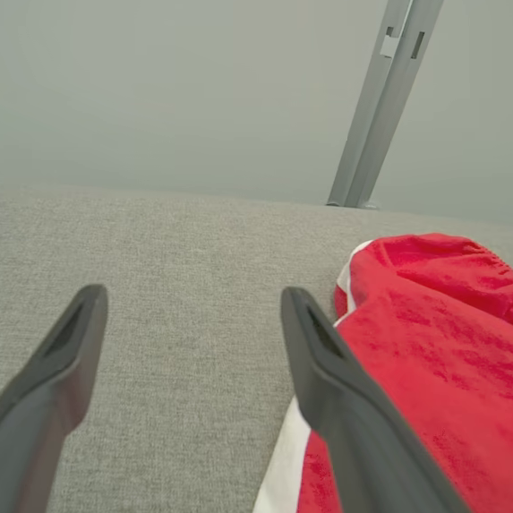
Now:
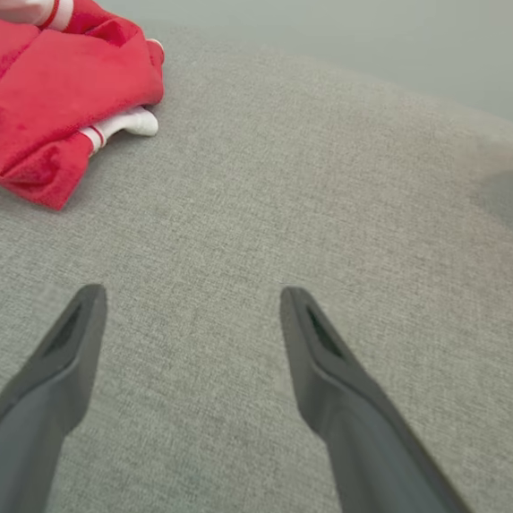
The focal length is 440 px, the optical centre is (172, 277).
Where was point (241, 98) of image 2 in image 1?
out of view
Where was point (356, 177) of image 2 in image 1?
hidden
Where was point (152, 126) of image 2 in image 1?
out of view
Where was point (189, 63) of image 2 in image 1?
out of view
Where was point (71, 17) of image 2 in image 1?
out of view
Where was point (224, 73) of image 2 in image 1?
out of view
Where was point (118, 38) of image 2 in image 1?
out of view
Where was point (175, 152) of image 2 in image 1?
out of view
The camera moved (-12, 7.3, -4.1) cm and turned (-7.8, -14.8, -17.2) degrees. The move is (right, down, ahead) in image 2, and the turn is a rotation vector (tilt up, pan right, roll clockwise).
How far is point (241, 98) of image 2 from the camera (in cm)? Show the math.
In image 1: out of view, so can't triangulate
Depth by eye ≈ 31.6 cm
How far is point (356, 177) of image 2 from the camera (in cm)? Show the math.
In image 1: hidden, so can't triangulate
Depth by eye ≈ 26.0 cm
